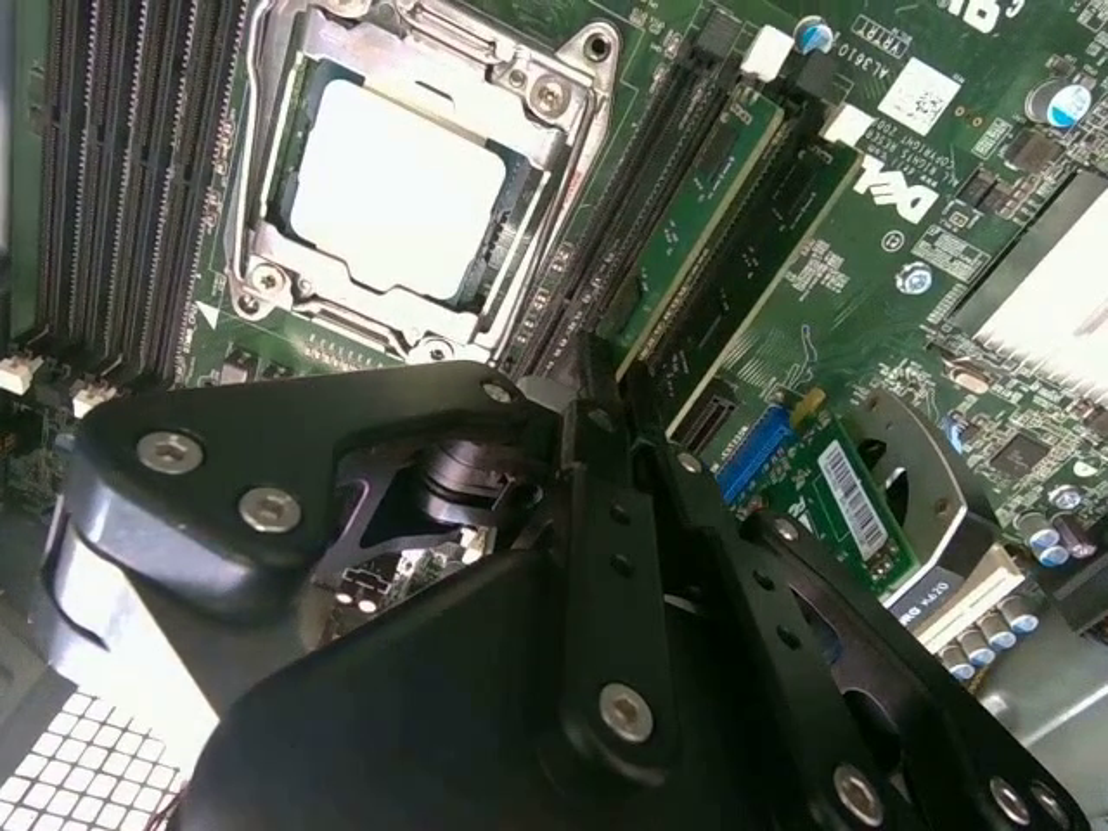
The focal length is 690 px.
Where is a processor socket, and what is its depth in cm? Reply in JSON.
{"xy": [433, 142], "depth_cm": 15.2}
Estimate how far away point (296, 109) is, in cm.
15.1
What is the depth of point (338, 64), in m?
0.145
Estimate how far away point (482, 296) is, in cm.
17.3
